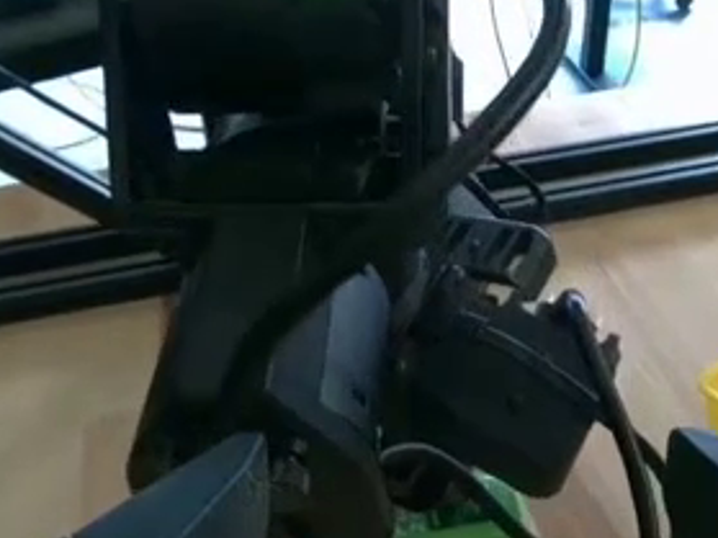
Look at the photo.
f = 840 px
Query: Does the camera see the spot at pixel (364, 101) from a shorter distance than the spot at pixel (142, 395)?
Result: Yes.
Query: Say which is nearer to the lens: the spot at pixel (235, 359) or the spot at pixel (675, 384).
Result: Going with the spot at pixel (235, 359).
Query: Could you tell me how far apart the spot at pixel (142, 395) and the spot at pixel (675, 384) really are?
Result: Roughly 30.9 centimetres.
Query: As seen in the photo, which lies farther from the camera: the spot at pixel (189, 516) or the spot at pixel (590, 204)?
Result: The farther one is the spot at pixel (590, 204).
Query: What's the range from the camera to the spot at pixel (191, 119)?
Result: I'd say 22.6 centimetres.
